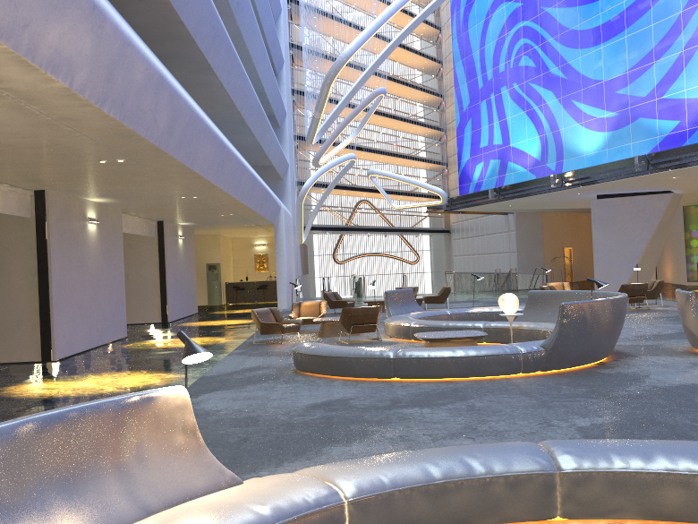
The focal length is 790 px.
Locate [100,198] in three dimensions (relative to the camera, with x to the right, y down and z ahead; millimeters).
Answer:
(-5728, -1466, 18188)

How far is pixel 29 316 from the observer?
15733 millimetres

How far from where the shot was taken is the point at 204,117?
44.3 feet

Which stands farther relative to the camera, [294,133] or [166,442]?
[294,133]

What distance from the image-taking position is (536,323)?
14.5 metres

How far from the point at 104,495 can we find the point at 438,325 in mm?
12168

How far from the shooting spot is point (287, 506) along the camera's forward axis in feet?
13.7

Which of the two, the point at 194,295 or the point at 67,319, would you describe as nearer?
the point at 67,319

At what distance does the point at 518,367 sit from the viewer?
10.9 m

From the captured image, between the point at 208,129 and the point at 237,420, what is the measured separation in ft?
22.3

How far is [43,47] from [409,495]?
4794 mm

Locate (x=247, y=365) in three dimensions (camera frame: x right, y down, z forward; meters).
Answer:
(-1.76, 1.78, 13.68)

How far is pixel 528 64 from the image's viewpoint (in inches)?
1369

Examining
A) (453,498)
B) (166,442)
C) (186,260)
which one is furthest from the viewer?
(186,260)

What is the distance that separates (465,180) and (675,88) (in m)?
15.5

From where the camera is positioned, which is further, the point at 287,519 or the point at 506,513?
the point at 506,513

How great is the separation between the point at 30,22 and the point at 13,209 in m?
9.43

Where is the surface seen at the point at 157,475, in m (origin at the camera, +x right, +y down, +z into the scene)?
(-1.04, 1.15, 4.27)

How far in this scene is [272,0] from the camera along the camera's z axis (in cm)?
3617

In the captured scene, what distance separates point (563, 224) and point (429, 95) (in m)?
16.6

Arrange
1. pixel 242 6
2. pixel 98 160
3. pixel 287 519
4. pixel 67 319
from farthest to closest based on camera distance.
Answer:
pixel 242 6 → pixel 67 319 → pixel 98 160 → pixel 287 519

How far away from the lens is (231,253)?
1691 inches

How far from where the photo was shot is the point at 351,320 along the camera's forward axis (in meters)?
16.6
